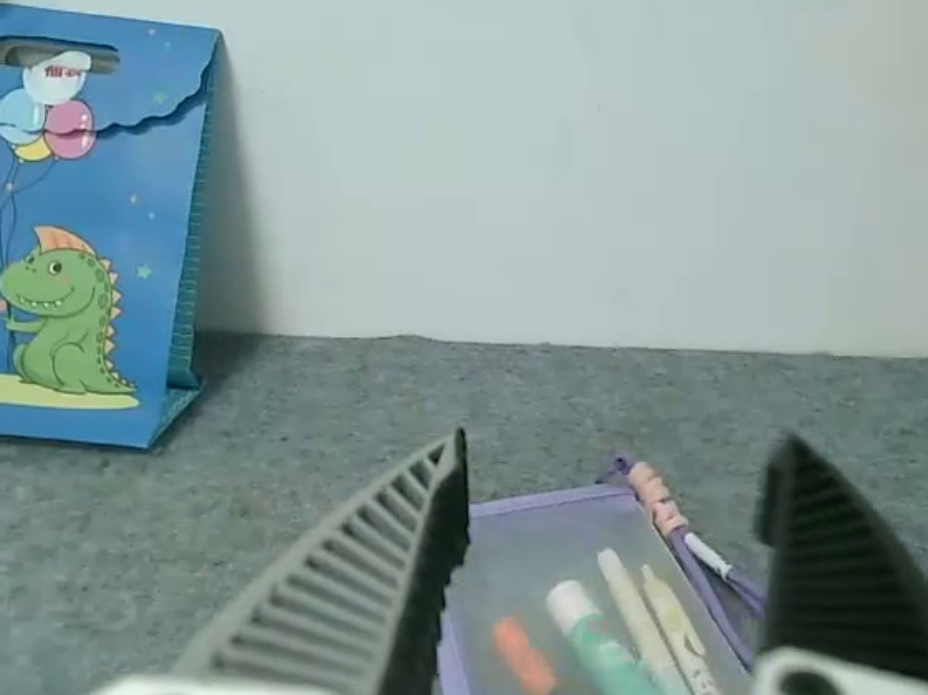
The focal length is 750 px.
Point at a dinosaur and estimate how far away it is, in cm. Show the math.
Pixel: (66, 313)
Edge pixels: (49, 225), (76, 393)
Span in the image = √((76 − 49)² + (393 − 225)²) = 170 px
Actual span ≈ 10.2 cm
Distance = focal length × actual span / span in the image = 750 × 10.2 / 170 = 45.0 cm
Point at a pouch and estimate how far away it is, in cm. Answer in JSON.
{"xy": [563, 570], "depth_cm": 38.2}
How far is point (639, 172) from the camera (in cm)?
51.1
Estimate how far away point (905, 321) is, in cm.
55.8
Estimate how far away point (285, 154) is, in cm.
50.5
